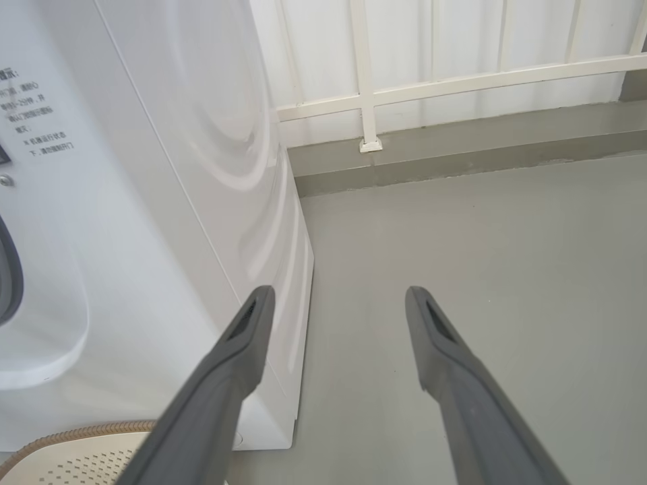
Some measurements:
So which is further, the surface at (486, 131) or the surface at (286, 464)?
Answer: surface at (486, 131)
please estimate depth for the surface at (571, 255)
Report lengths in cm. Leave out the unit.
Answer: 59.5
Is the surface at (351, 40) set back farther from the camera than the surface at (246, 423)? Answer yes or no.
Answer: yes
What's the as-the-crow-flies distance from the surface at (571, 255) to the surface at (246, 423), in cm? Leave out the unit.
Answer: 61.1
How far into the scene is the surface at (50, 465), counting from the camera, in cm? Leave out the unit.
Answer: 40.3
In this picture, how far from the camera is the surface at (111, 444), in cm? Leave out the unit.
Answer: 40.3
